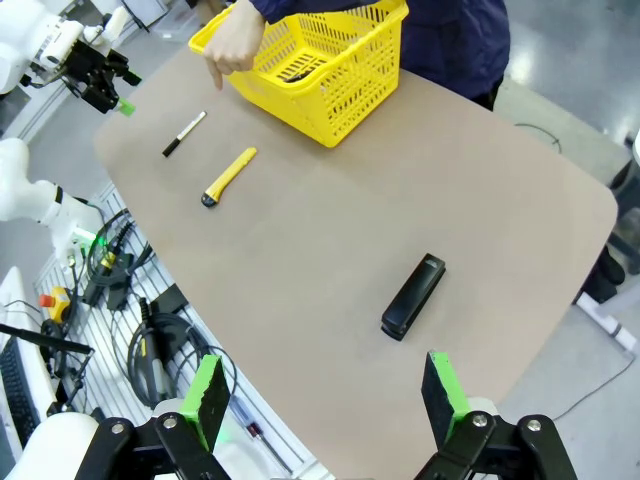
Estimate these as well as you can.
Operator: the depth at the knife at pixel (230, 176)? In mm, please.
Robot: I'd estimate 681 millimetres.
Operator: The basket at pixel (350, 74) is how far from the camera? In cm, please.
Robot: About 49.9 centimetres.
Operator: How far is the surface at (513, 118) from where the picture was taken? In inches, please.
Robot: I'd say 56.6 inches.
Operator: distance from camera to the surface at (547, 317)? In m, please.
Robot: Depth: 0.398 metres.
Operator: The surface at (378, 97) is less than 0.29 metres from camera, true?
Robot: no
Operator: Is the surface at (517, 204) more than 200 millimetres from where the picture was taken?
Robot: yes
